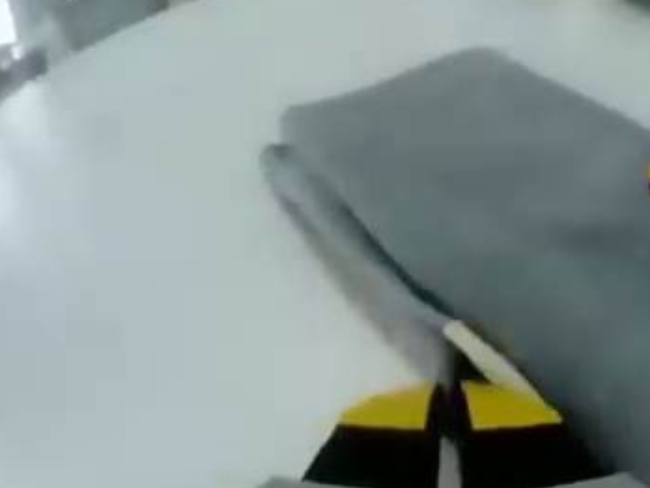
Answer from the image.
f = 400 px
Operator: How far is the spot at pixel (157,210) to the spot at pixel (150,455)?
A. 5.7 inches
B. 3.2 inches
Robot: A
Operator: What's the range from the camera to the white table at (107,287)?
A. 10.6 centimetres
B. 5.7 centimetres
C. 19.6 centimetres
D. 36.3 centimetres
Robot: C
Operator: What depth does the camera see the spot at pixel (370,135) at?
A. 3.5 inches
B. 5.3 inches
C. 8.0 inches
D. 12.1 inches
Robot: C
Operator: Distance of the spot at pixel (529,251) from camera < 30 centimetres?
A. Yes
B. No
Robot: A
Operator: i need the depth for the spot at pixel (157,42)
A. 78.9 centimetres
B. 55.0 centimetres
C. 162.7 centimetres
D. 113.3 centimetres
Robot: B
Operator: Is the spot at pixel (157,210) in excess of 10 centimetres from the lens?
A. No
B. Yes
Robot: B
